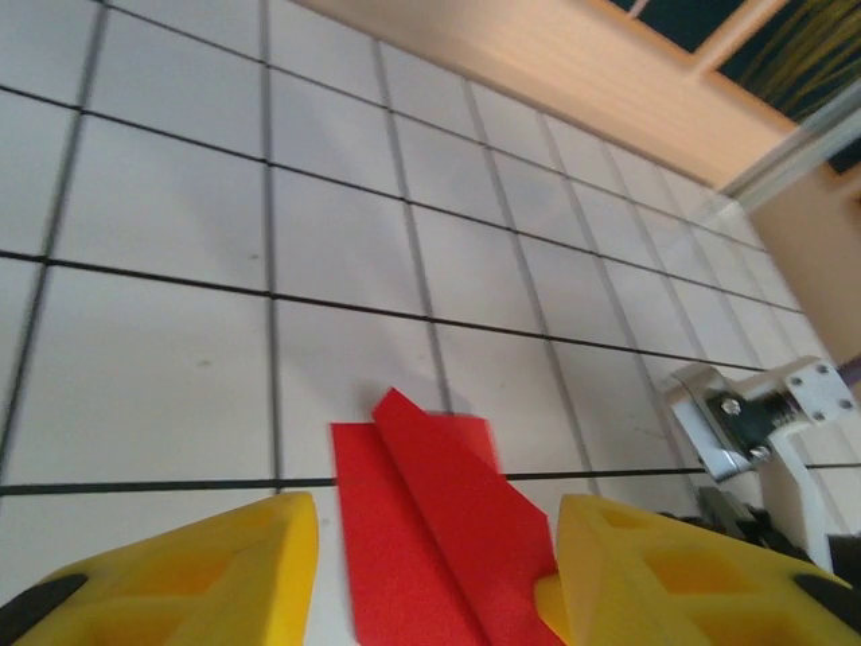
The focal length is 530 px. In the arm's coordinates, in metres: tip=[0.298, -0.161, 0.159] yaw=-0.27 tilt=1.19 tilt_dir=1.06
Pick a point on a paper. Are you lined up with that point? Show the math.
Paper: pixel (431, 517)
Going straight down, the gripper lands at: (223, 628)
Gap right in the picture ≈ 0.081 m
Gap up in the picture ≈ 0.052 m
Picture right, in the arm's axes = (cos(yaw), sin(yaw)) = (cos(-0.27), sin(-0.27)) = (0.964, -0.267)
Picture up, in the arm's axes = (-sin(yaw), cos(yaw)) = (0.267, 0.964)
Move = gap right × picture right + gap up × picture up = 0.081 × (0.964, -0.267) + 0.052 × (0.267, 0.964) = (0.092, 0.029) m
Goal = tip + move = (0.298, -0.161) + (0.092, 0.029) = (0.390, -0.132) m
Length of the move = √(0.092² + 0.029²) = 0.096 m
Lined up (within 0.02 m)? 0.096 ≥ 0.02, so no
